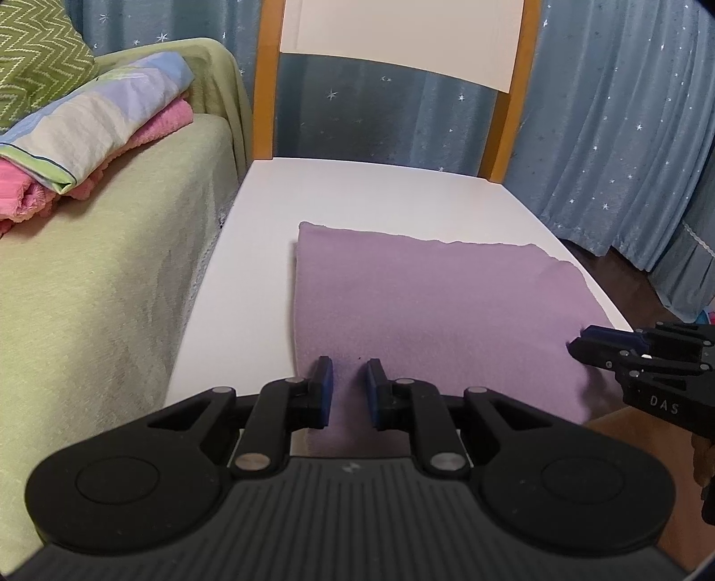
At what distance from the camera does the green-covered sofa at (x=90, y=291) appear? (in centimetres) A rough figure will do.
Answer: 22
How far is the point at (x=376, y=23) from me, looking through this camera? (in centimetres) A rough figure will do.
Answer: 31
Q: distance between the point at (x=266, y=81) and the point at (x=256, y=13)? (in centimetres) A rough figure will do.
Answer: 48
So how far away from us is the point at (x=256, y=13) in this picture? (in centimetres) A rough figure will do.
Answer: 56
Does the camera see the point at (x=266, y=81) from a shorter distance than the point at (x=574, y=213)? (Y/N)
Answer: Y
